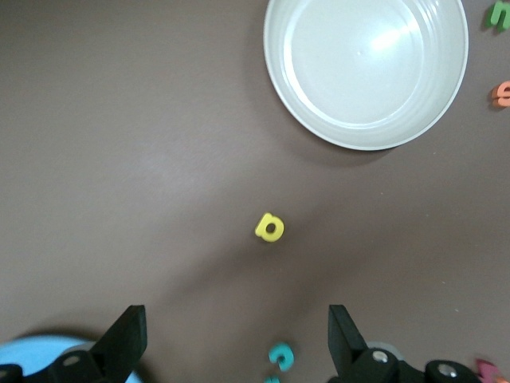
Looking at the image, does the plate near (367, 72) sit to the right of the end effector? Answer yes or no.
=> yes
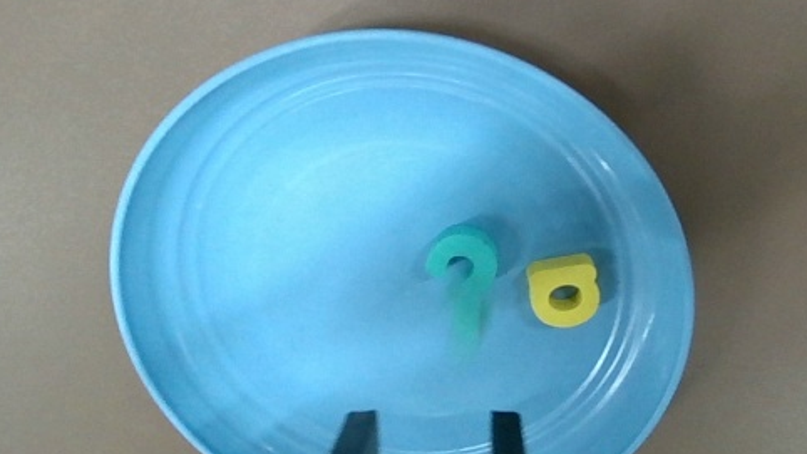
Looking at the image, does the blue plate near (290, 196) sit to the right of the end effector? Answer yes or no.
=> no
